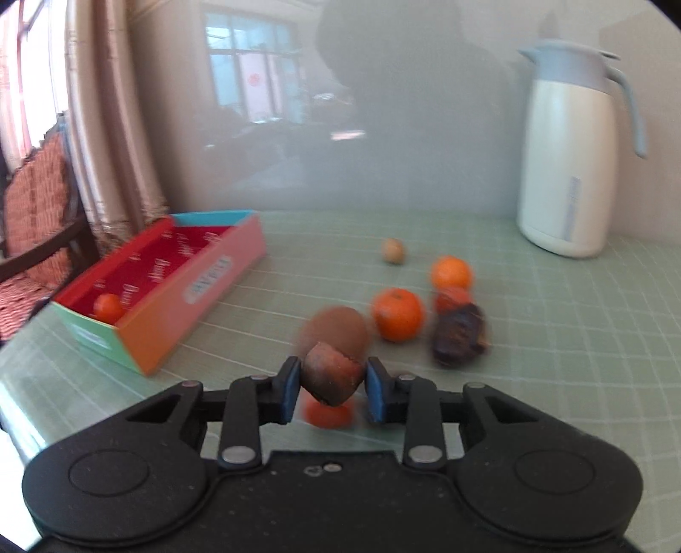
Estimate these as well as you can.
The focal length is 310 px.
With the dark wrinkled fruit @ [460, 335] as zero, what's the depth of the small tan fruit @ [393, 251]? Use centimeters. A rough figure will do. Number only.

13

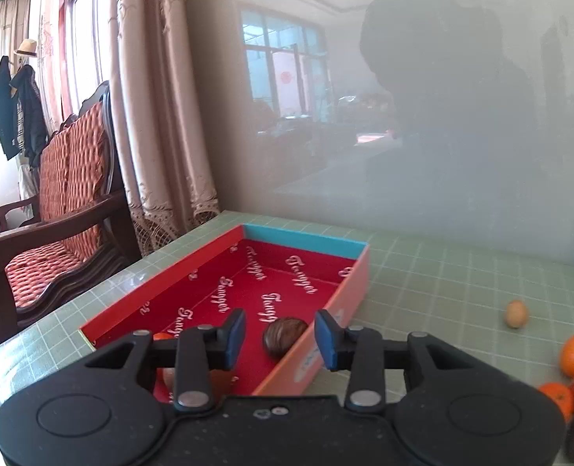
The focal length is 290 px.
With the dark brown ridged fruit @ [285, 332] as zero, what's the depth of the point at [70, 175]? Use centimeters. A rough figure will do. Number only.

64

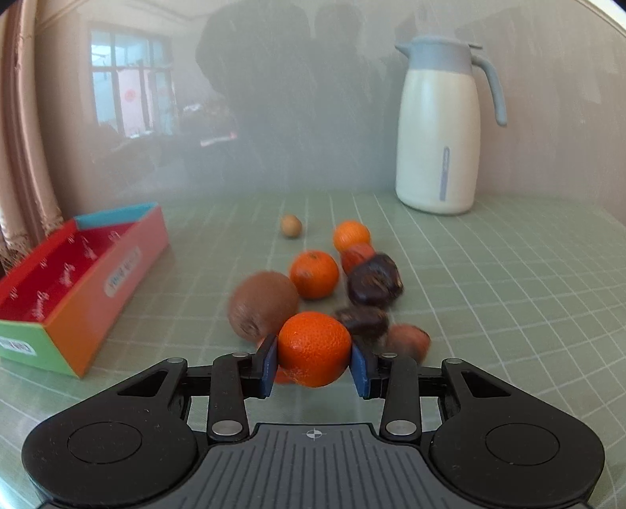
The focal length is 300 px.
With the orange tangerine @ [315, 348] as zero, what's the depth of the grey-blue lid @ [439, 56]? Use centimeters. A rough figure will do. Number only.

19

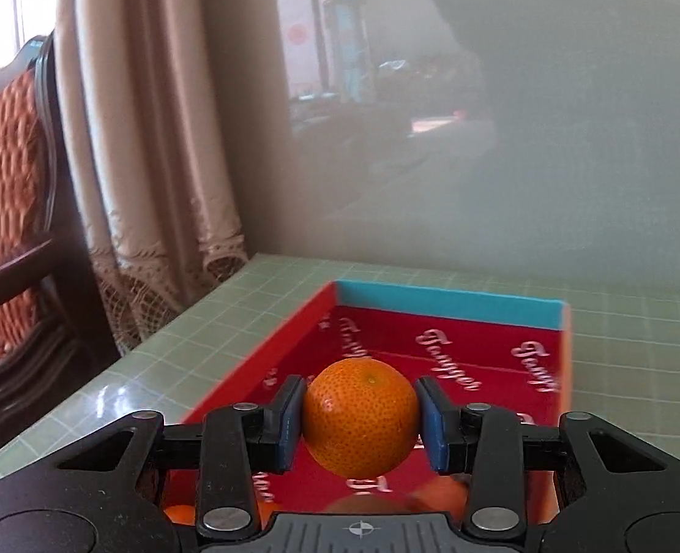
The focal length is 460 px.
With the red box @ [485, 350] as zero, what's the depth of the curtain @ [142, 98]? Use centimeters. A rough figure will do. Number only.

19

